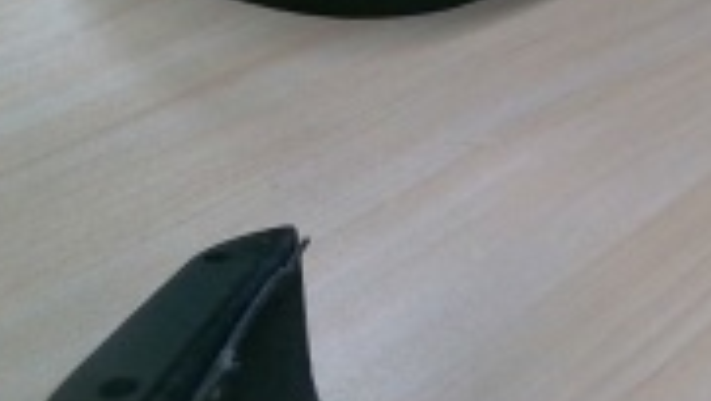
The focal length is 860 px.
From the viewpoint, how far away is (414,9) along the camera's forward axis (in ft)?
0.720

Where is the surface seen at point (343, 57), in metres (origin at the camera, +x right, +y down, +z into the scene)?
(-0.002, -0.034, 0.210)

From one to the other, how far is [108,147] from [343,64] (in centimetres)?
5.6

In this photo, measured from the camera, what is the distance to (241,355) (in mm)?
84

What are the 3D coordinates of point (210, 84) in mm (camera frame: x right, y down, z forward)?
(-31, -26, 201)

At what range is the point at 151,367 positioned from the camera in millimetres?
74

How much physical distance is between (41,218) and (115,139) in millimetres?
23

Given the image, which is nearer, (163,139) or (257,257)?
(257,257)

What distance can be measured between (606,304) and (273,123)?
8.4 centimetres

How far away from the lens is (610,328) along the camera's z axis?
17.6cm

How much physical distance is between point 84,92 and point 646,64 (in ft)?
0.453

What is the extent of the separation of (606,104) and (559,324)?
6.7cm

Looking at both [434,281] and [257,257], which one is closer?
[257,257]

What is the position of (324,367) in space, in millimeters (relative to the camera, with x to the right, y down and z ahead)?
(-5, 32, 165)

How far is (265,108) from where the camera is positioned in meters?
0.199

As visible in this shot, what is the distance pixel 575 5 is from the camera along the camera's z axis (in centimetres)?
23.2

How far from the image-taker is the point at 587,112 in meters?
0.210

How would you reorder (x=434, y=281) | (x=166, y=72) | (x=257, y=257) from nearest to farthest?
1. (x=257, y=257)
2. (x=434, y=281)
3. (x=166, y=72)

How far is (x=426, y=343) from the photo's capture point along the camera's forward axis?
17.0 cm

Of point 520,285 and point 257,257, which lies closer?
point 257,257

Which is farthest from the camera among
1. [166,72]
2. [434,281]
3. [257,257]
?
[166,72]

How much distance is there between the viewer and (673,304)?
181 millimetres

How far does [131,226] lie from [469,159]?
0.073 metres
